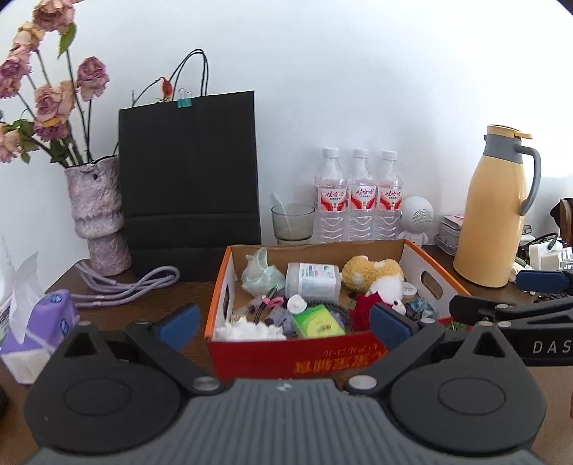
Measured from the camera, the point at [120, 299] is 40.0 centimeters away.
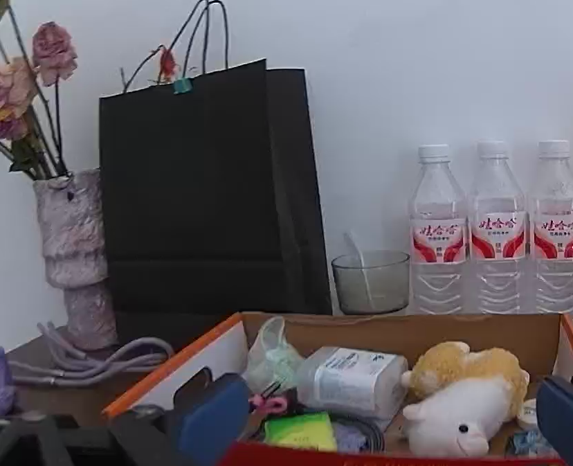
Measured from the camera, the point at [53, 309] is 84.3 centimeters away.
